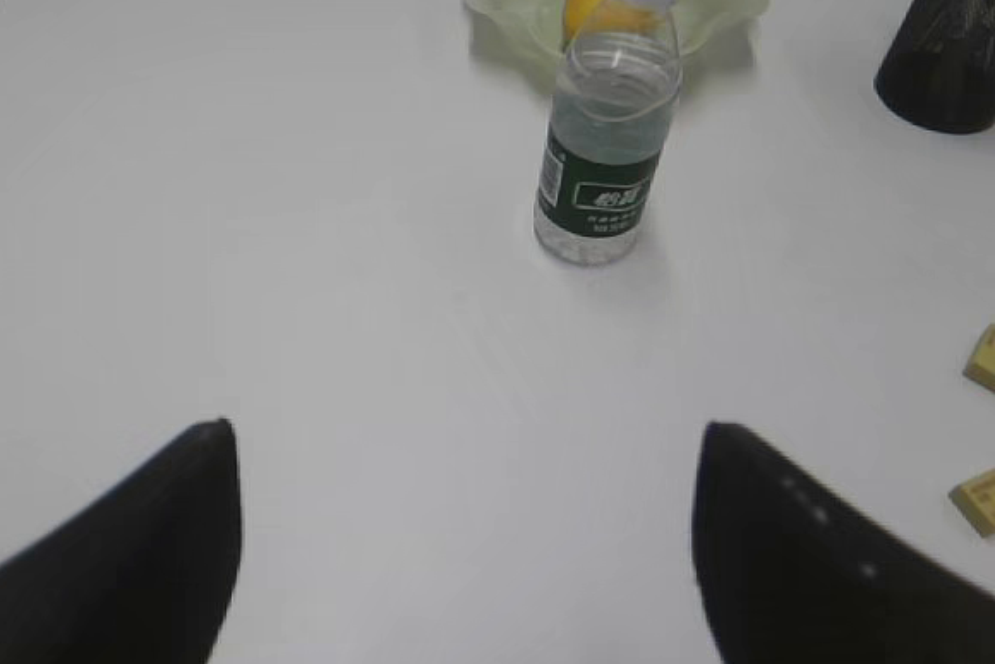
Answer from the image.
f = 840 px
the bottle at (x=601, y=115) left-right relation to gripper: right
the bottle at (x=601, y=115) approach depth from the fingertips (centimeters): 28.0
